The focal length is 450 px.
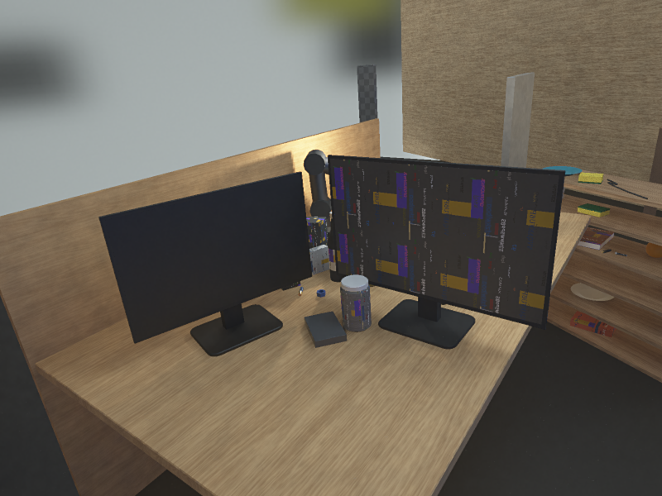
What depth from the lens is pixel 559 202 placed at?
90.1 cm

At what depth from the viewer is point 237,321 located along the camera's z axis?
125.5cm

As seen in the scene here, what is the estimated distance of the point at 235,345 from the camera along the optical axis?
1.166m

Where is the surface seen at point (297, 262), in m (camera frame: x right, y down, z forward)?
(-0.097, 0.042, 1.311)

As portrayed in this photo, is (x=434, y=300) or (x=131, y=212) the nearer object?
(x=131, y=212)

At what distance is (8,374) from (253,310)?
1.640 metres

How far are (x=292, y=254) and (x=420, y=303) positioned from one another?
38.4 centimetres

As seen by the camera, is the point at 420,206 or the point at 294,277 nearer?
the point at 420,206

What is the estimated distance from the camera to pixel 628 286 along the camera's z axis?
1.948 meters

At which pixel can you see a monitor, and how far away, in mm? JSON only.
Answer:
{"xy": [210, 260], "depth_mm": 1146}

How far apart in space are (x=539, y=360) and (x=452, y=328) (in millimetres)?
1067

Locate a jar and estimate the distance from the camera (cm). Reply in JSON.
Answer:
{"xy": [356, 303], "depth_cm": 115.9}

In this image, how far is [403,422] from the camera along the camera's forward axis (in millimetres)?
888

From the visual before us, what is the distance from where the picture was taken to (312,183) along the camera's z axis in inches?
70.44

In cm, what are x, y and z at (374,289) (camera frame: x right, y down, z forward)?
(13.6, 13.1, 141.4)

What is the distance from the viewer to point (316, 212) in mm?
1814

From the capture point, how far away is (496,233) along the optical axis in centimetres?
100.2

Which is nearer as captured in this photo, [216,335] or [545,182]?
[545,182]

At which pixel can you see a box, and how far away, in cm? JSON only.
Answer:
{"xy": [324, 329], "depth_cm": 118.5}

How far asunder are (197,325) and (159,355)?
153 millimetres
